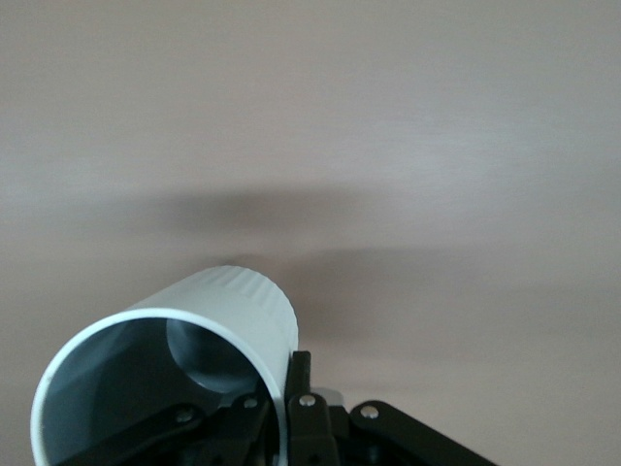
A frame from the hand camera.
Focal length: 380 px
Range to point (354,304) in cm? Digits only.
27.5

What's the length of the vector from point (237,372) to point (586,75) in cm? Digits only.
28.7

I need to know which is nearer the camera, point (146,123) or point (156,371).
point (156,371)

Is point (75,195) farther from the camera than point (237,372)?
yes

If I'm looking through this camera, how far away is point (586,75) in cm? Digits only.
23.9

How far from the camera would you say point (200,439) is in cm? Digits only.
10.5

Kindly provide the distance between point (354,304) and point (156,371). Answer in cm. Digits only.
13.9

